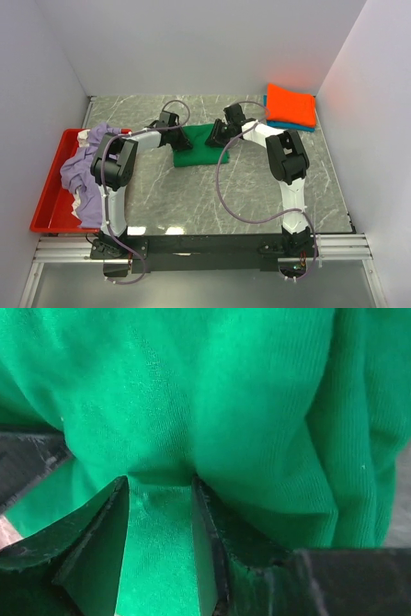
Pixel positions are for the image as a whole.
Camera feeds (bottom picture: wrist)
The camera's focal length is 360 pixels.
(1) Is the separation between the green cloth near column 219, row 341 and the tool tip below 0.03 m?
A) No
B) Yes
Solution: A
